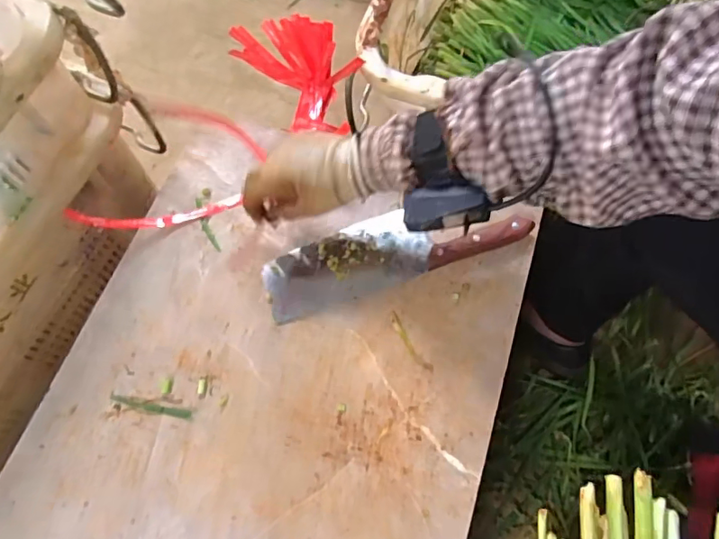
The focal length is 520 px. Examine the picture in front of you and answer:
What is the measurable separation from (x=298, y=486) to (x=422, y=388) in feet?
0.468

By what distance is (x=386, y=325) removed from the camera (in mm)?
527

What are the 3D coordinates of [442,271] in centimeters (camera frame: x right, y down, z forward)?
(8.9, 0.2, 54.0)

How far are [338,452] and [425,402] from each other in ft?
0.305

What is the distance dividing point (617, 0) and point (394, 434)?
0.786 metres

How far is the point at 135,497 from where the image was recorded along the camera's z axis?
48.5cm

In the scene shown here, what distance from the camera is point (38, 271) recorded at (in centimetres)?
57.9

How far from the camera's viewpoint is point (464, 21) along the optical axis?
757 mm

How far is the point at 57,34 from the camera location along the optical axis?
1.579ft

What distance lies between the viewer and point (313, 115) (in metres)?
0.613

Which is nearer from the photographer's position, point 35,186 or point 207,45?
point 35,186

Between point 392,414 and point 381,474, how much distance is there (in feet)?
0.176

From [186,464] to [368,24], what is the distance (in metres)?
0.505

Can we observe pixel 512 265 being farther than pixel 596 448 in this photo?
No

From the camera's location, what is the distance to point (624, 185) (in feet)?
1.117

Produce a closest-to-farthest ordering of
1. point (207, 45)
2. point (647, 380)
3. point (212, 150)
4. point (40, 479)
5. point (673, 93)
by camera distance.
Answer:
point (673, 93) < point (40, 479) < point (212, 150) < point (647, 380) < point (207, 45)

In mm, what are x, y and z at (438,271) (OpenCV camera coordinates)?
(84, 2, 539)

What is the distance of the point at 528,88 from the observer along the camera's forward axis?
35.0 centimetres

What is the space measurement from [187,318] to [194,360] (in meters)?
0.045

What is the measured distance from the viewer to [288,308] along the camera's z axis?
537 millimetres

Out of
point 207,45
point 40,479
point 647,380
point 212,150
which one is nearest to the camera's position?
point 40,479

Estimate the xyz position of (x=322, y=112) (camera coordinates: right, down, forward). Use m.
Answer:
(-0.043, -0.188, 0.613)

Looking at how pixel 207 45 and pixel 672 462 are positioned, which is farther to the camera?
pixel 207 45
